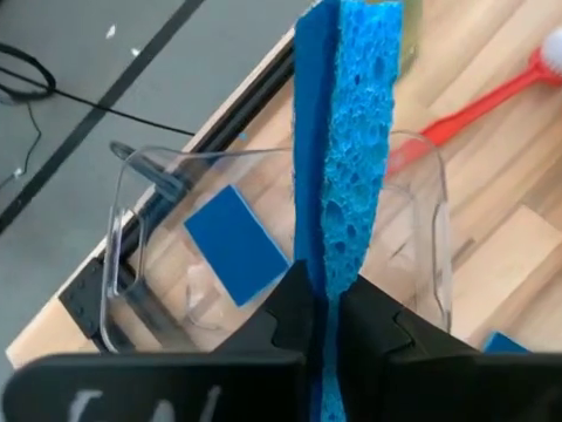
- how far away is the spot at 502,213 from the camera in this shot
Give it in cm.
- The camera is 32.6cm from the spot at 502,213.
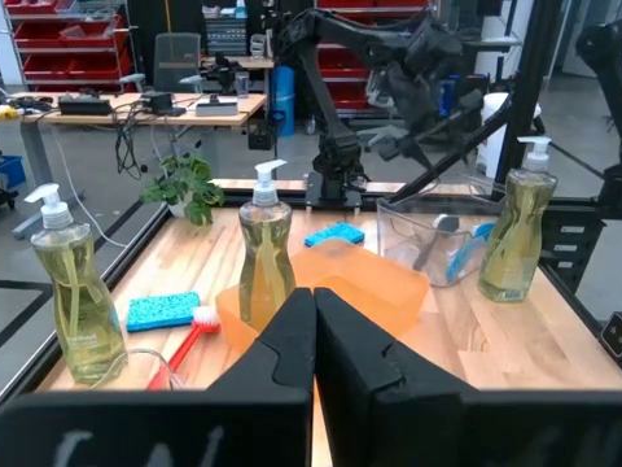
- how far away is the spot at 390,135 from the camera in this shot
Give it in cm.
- The camera is 74.4cm from the spot at 390,135.
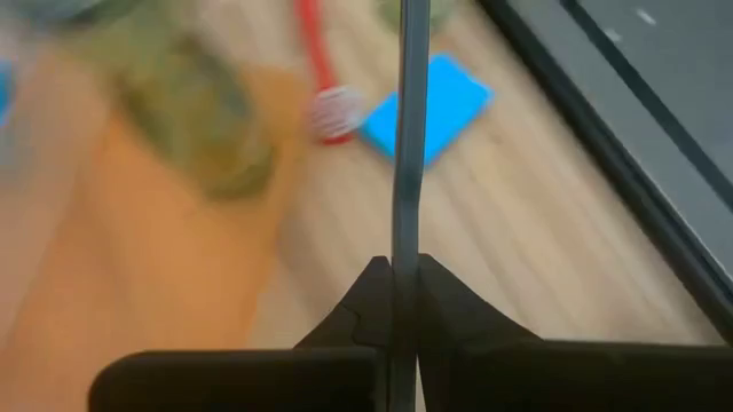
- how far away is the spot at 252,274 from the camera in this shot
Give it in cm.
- The camera is 28.3cm from the spot at 252,274.
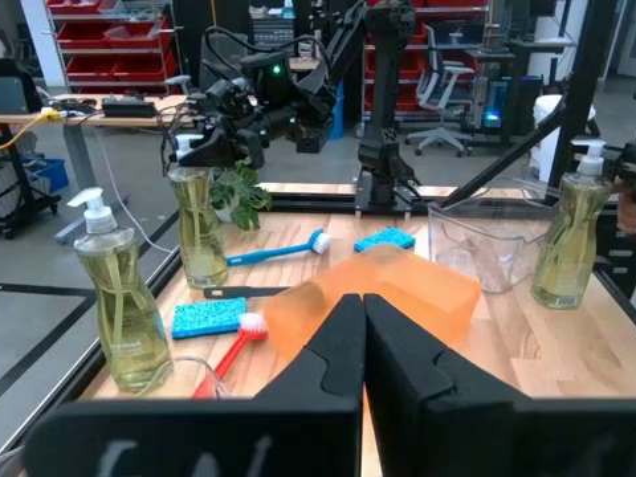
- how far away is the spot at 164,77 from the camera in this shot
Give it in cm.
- The camera is 450.3cm from the spot at 164,77.
